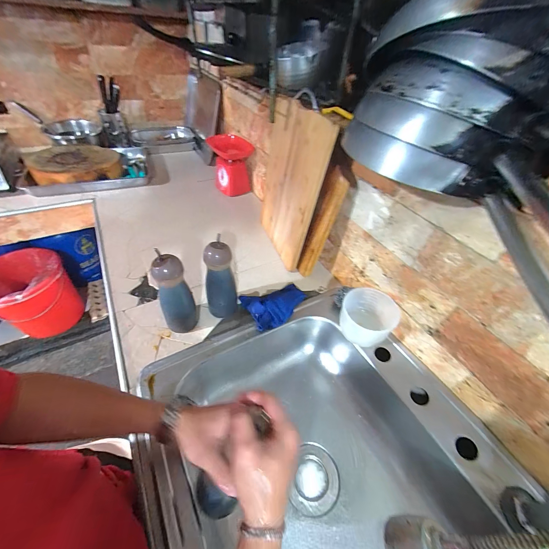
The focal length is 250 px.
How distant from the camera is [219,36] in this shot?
1031 mm

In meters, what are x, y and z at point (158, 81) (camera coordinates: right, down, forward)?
(-0.589, -0.983, 1.266)

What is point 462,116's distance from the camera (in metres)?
0.31

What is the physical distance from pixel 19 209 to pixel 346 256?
1.12 metres

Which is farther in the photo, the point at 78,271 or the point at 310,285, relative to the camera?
the point at 78,271

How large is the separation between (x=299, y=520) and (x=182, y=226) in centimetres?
87.1

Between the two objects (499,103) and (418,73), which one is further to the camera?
(418,73)

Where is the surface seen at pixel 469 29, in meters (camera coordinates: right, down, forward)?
(0.225, -0.283, 0.287)

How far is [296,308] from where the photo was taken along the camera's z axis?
636 millimetres

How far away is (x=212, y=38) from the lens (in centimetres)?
107.5

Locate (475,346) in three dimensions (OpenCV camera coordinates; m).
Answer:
(0.357, 0.128, 0.443)

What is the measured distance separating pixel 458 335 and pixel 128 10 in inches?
62.86

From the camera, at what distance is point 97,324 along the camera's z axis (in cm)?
136.1

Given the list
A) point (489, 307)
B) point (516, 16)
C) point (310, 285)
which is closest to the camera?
point (516, 16)

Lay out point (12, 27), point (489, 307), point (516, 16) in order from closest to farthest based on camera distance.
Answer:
1. point (516, 16)
2. point (489, 307)
3. point (12, 27)

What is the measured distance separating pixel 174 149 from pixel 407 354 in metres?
1.39

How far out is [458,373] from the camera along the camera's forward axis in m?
0.49

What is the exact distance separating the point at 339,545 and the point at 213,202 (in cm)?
103.8

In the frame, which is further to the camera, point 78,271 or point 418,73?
point 78,271

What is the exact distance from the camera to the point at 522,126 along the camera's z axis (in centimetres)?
29.0

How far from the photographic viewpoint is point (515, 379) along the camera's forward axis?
1.323 feet

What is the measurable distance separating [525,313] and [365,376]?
37.4 cm

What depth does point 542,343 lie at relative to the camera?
1.169ft
